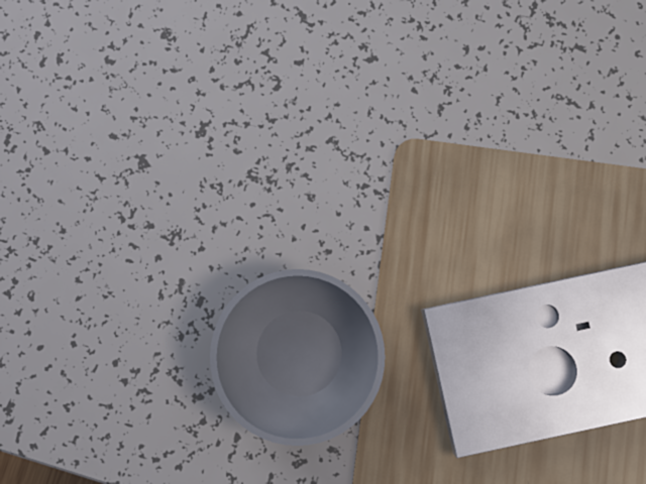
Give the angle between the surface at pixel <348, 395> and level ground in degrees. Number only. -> 50
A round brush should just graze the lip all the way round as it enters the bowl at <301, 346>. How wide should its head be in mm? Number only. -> 102
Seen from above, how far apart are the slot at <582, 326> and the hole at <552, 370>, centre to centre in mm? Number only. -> 36
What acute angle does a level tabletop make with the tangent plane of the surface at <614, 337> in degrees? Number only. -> 0
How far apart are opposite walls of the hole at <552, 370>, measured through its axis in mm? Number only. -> 33
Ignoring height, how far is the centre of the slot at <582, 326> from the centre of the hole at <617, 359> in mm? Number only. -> 31
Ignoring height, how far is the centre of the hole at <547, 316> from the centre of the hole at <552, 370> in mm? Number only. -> 36
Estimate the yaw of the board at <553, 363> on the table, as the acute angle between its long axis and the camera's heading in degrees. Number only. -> 78
